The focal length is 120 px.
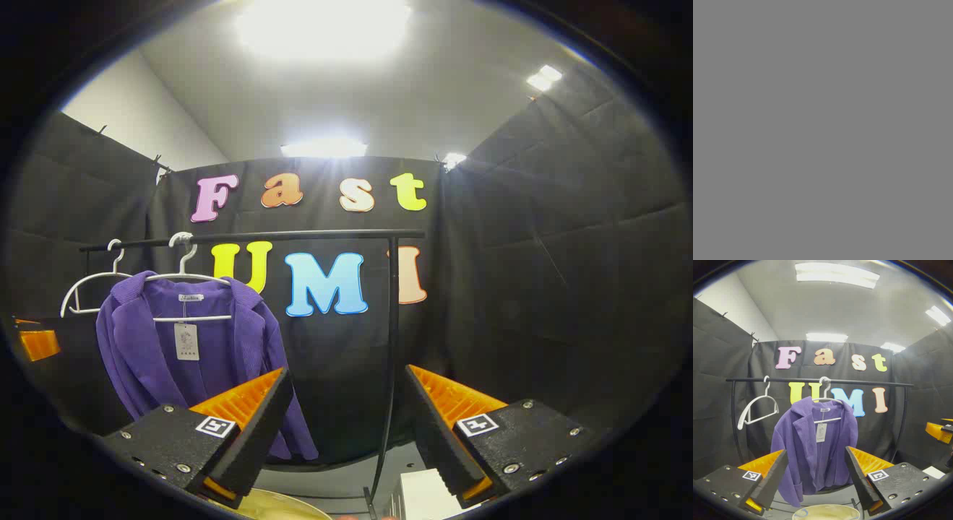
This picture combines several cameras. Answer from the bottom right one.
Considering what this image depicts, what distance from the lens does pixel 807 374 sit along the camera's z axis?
120.9 centimetres

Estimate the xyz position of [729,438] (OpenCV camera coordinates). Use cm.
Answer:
(-84.2, 50.8, 69.7)

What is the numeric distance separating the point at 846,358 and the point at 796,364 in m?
0.543

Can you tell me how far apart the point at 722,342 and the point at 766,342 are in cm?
60.5

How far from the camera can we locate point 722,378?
0.751 metres

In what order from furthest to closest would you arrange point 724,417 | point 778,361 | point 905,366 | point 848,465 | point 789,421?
point 778,361 > point 905,366 > point 724,417 > point 789,421 > point 848,465

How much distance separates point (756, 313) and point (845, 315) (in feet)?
5.943

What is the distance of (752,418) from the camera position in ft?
3.271

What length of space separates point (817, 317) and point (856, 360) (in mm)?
1843

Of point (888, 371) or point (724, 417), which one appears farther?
point (888, 371)

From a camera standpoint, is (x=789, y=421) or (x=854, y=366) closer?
(x=789, y=421)

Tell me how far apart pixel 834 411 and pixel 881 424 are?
31.97 inches

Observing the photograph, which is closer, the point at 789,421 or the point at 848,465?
the point at 848,465

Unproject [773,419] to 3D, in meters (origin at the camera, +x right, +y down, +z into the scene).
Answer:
(-0.474, 0.329, 1.011)

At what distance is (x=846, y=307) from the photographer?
1708 millimetres

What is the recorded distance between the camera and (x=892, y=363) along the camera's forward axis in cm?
102.0

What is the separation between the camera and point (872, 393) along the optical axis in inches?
42.52

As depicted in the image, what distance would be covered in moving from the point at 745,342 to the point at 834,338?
7.546 feet

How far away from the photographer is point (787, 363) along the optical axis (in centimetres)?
121.7

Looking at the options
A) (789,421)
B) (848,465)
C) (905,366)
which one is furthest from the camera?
(905,366)

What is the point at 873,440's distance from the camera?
0.999 metres

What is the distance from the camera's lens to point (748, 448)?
89.6 centimetres

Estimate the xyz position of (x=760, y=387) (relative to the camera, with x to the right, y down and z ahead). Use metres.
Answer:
(-0.643, -0.039, 1.064)
